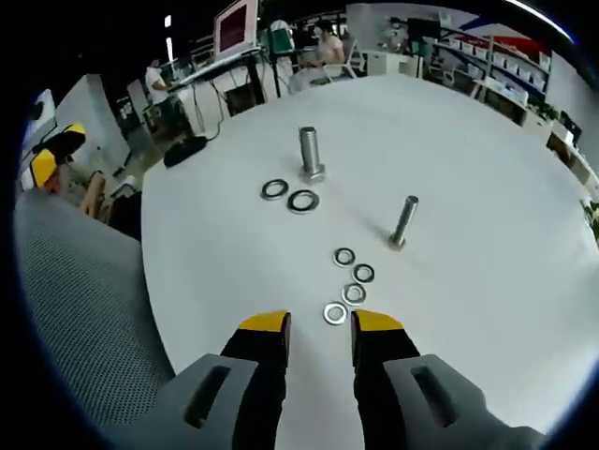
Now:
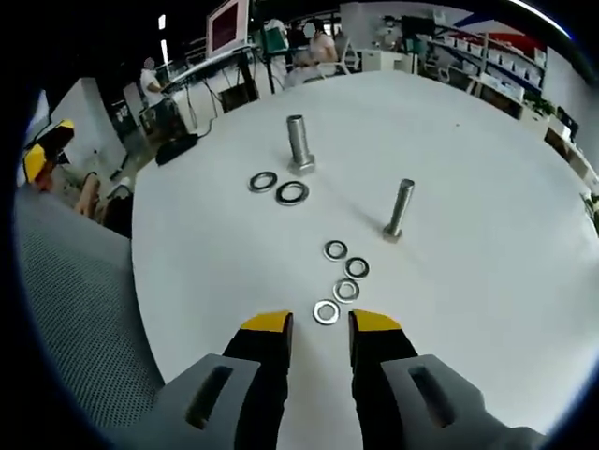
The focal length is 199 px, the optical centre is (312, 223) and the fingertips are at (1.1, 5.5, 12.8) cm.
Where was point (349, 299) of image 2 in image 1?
[357, 302]
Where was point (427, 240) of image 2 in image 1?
[429, 248]
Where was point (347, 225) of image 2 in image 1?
[355, 234]
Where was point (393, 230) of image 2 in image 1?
[398, 239]
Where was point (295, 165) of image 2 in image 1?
[306, 174]
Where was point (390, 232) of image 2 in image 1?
[395, 241]
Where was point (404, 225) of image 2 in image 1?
[408, 234]
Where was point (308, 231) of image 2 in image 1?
[318, 238]
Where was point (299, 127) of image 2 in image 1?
[311, 139]
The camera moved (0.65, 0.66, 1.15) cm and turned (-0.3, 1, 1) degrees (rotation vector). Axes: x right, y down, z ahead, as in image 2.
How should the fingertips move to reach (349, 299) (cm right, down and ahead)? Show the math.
Same point in image 1: (357, 302)
Lens distortion: small
Corrected for the turn = (357, 302) rotated by (0.3, -1, -1) degrees = (355, 300)
Shift in x = 355 - 349 = 6 px, too small to triangulate
Depth ~ 13.5 cm
Right of the camera ~ 2.7 cm
Down from the camera ~ 5.5 cm
Offset = (right, down, depth) - fingertips = (2.7, 5.5, 13.5) - (1.1, 5.5, 12.8) = (1.6, 0.0, 0.7) cm
Is that point where the fingertips would close? maybe
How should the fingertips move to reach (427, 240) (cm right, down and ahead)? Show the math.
Same point in image 1: (429, 248)
Lens distortion: too large to triangulate
Depth ~ 15.6 cm
Right of the camera ~ 10.2 cm
Down from the camera ~ 1.5 cm
Offset = (right, down, depth) - fingertips = (10.2, 1.5, 15.6) - (1.1, 5.5, 12.8) = (9.1, -4.0, 2.8) cm
Is that point where the fingertips would close? no
